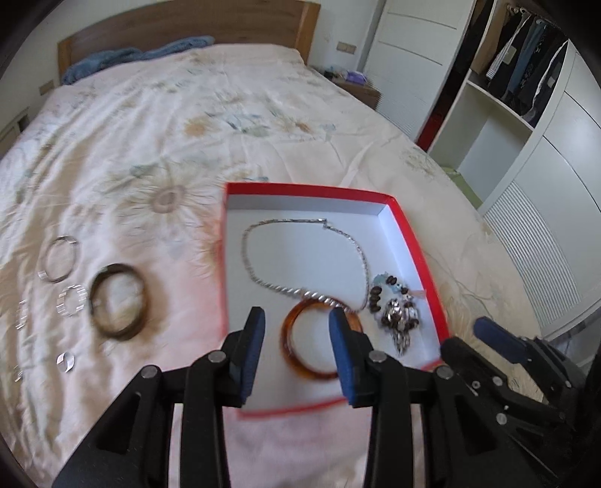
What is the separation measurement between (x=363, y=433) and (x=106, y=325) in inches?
9.72

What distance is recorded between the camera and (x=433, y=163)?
42.2cm

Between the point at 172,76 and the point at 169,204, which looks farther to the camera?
the point at 172,76

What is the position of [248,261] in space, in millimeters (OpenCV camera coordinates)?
(-47, 9, 217)

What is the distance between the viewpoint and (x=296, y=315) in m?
0.194

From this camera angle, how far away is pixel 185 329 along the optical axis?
0.576ft

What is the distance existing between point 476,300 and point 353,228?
20.1 cm

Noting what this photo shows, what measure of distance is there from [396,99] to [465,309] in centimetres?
157.9

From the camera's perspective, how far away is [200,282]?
0.658ft

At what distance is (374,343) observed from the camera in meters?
0.201

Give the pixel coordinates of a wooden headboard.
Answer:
[187, 33]

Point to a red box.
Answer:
(417, 240)

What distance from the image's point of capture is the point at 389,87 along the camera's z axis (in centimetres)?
124.7

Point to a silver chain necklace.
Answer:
[259,280]

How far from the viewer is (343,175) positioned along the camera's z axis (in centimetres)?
31.8

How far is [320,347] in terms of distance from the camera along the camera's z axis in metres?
0.188

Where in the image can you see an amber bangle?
(291,355)

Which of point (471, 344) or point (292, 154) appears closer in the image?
point (471, 344)

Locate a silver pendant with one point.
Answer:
(397, 319)

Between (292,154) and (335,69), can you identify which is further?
(335,69)

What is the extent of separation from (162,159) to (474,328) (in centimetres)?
42.5

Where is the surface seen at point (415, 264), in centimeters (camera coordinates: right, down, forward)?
(13.3, 1.3, 23.8)

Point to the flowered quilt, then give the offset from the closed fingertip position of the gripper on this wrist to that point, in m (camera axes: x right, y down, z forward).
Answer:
[169, 149], offset (-0.206, -0.200, 0.173)
